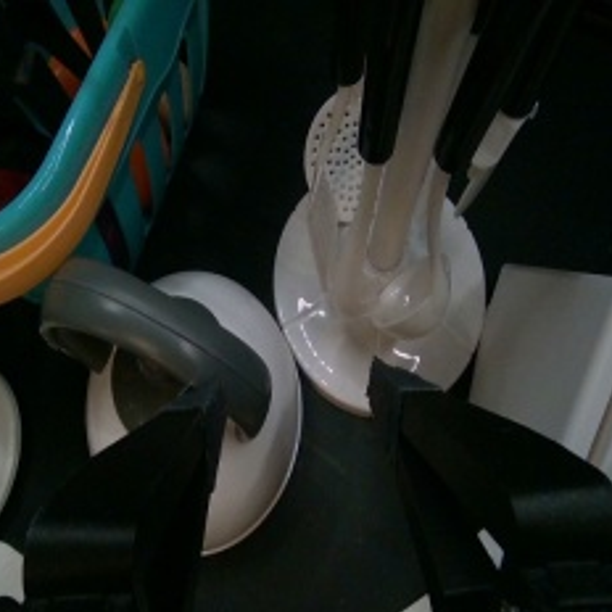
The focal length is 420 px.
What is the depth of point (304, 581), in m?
0.234
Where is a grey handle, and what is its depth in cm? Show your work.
Location: (91, 307)
Edges: (46, 296), (271, 387)
Apparent size = √((271 - 46)² + (387 - 296)²) = 243 px
Physical size ≈ 9.3 cm
Distance from the camera = focal length · physical size / apparent size = 420 · 9.3 / 243 = 16.1 cm
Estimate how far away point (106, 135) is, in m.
0.175
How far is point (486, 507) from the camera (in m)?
0.080
